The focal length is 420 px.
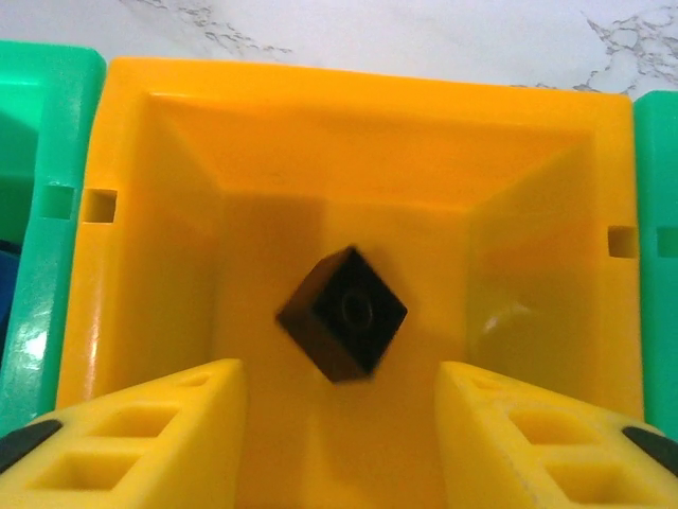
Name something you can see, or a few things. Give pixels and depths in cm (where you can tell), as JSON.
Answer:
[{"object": "orange bin", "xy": [159, 192], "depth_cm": 10.1}, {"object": "black brick", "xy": [344, 314]}]

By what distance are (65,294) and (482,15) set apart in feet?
0.627

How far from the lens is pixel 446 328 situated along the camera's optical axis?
162mm

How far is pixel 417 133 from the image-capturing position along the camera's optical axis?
0.323 feet

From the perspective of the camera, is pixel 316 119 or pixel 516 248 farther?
pixel 516 248

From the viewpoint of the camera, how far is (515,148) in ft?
0.338

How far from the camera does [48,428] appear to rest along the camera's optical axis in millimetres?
63

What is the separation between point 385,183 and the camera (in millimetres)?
139

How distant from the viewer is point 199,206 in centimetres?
13.2

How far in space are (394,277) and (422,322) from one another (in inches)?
0.81

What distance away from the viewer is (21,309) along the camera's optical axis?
0.082 m

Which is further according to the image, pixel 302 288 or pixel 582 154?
pixel 302 288

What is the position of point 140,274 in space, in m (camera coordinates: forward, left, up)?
(0.094, 0.045, -0.005)

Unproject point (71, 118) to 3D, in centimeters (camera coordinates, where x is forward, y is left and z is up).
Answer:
(8.7, 5.7, 2.9)

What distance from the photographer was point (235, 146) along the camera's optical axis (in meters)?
0.110

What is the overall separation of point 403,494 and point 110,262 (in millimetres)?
133

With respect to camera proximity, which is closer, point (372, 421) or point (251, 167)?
point (251, 167)

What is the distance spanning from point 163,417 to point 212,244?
0.286ft
